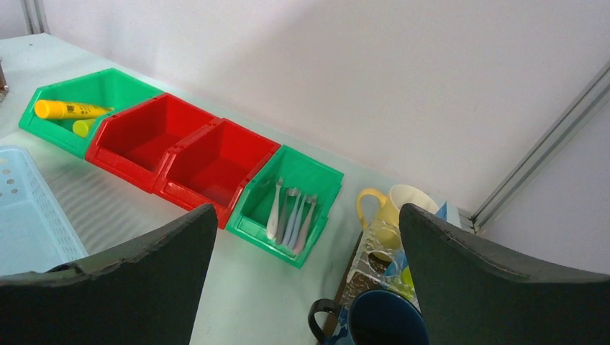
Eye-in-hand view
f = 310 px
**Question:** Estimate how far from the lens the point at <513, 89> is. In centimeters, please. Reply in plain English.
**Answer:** It's about 57.7 cm away.

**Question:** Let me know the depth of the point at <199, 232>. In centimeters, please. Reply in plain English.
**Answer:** Around 12.6 cm.

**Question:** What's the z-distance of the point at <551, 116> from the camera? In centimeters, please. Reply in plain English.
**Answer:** Somewhere near 58.3 cm.

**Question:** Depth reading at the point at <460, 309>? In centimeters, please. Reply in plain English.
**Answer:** It's about 8.9 cm away.

